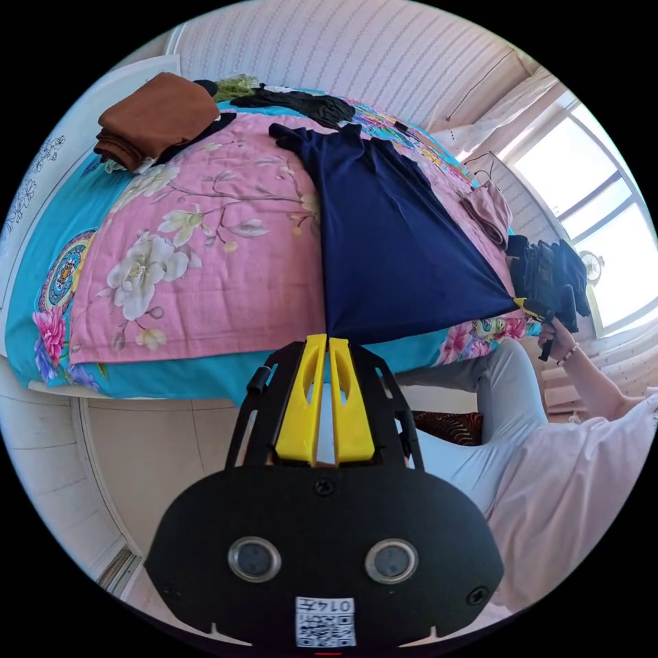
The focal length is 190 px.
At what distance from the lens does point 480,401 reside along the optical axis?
1.656ft

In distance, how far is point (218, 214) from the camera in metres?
0.26

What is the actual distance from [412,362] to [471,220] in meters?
0.79

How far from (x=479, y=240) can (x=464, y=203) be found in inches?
9.79

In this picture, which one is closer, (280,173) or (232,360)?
(232,360)

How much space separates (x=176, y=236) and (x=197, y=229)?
3.8 cm

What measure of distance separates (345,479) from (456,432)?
56.5 cm

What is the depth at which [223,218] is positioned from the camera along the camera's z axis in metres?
0.26

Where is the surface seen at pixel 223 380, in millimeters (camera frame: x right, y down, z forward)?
(-164, 67, 259)

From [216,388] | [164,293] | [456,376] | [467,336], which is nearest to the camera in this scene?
[164,293]

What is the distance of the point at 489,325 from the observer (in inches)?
19.61

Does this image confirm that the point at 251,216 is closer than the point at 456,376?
Yes

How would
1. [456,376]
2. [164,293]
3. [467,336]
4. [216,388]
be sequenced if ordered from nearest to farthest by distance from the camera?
[164,293]
[216,388]
[467,336]
[456,376]

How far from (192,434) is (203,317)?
0.79m

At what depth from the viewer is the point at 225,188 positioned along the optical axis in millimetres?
276

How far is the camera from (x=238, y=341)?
0.824 ft

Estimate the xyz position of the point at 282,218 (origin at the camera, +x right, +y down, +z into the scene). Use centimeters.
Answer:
(-9.0, -20.8, 30.1)

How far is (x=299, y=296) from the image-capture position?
28.3cm

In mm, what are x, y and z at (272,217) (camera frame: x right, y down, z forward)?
(-107, -209, 295)

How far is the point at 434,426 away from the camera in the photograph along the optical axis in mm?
501

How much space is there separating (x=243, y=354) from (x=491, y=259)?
2.944ft

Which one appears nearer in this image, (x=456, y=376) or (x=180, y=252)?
(x=180, y=252)

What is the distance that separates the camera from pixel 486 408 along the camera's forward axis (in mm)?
449
